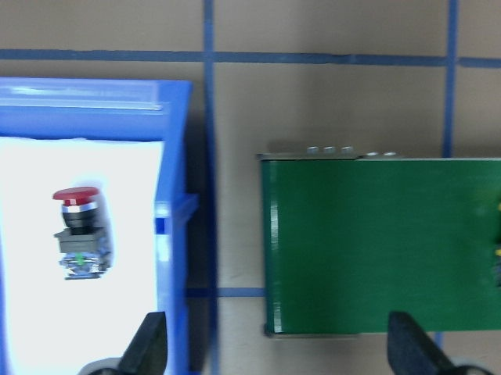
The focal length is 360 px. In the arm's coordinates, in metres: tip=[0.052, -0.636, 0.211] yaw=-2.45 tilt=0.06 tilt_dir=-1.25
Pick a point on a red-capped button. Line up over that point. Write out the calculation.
Red-capped button: at (73, 195)
Going straight down, the gripper lands at: (264, 247)
Offset right in the picture ≈ -0.157 m
Offset up in the picture ≈ 0.048 m
Picture right, in the arm's axes = (cos(yaw), sin(yaw)) = (cos(-2.45), sin(-2.45)) = (-0.770, -0.638)
Picture up, in the arm's axes = (-sin(yaw), cos(yaw)) = (0.638, -0.770)
Move = offset right * picture right + offset up * picture up = -0.157 * (-0.770, -0.638) + 0.048 * (0.638, -0.770) = (0.152, 0.063) m
New position = tip + move = (0.052, -0.636) + (0.152, 0.063) = (0.204, -0.573) m
Distance to move = sqrt(0.152^2 + 0.063^2) = 0.165 m
Lined up before moving (within 0.02 m)? 0.165 >= 0.02, so no
